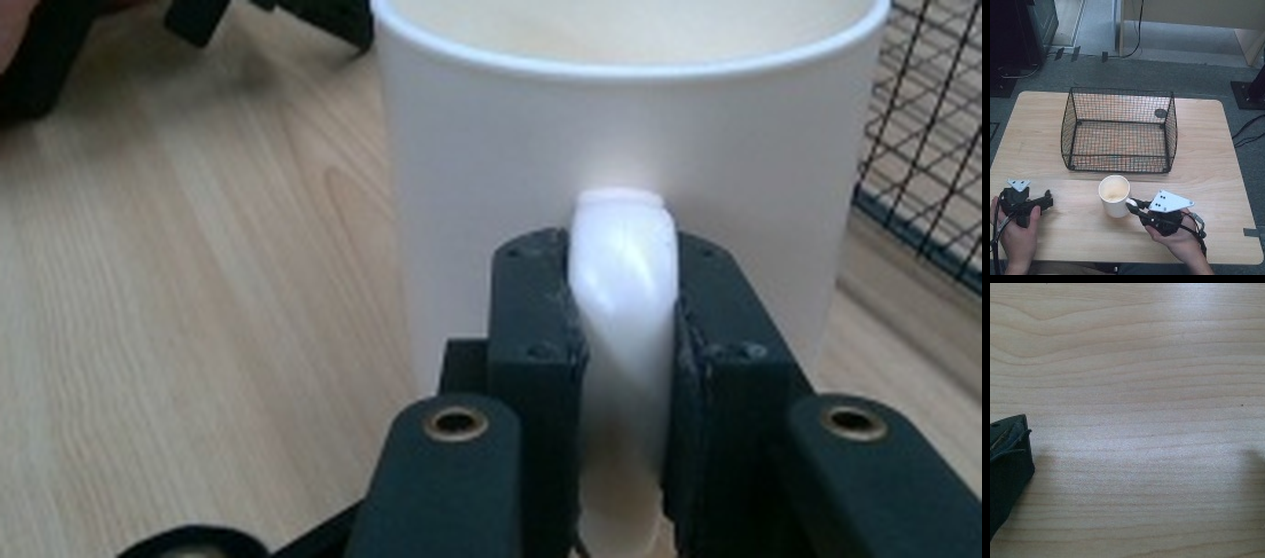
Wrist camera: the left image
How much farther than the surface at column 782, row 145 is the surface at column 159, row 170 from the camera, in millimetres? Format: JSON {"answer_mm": 194}
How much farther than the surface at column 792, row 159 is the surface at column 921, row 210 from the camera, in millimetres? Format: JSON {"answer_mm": 138}
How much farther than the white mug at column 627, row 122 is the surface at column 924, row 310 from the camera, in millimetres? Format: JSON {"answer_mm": 124}
